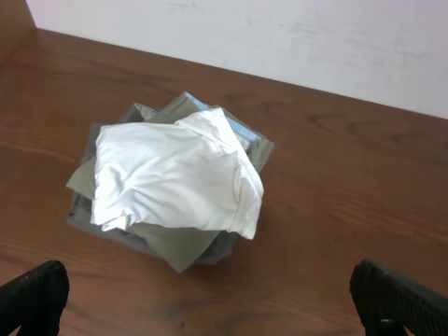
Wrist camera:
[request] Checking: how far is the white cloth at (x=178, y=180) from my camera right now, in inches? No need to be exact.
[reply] It's 18 inches away.
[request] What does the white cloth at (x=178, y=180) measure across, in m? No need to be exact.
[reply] roughly 0.25 metres
